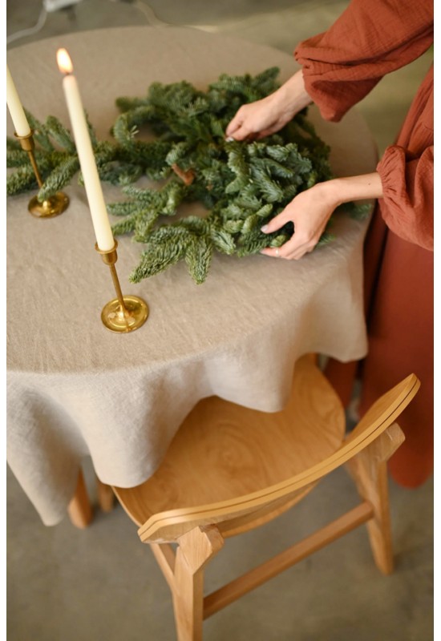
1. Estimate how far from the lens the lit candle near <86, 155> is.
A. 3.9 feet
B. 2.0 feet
A
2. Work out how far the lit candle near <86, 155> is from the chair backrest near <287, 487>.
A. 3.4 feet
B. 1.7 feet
B
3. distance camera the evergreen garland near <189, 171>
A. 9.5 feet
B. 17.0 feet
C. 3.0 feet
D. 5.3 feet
D
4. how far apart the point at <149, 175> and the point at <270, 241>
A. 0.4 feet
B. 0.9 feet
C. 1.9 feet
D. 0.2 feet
B
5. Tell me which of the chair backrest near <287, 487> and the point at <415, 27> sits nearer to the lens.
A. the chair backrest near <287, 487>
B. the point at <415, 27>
A
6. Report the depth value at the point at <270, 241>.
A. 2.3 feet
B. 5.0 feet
B
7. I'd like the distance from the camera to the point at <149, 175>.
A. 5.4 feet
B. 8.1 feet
A
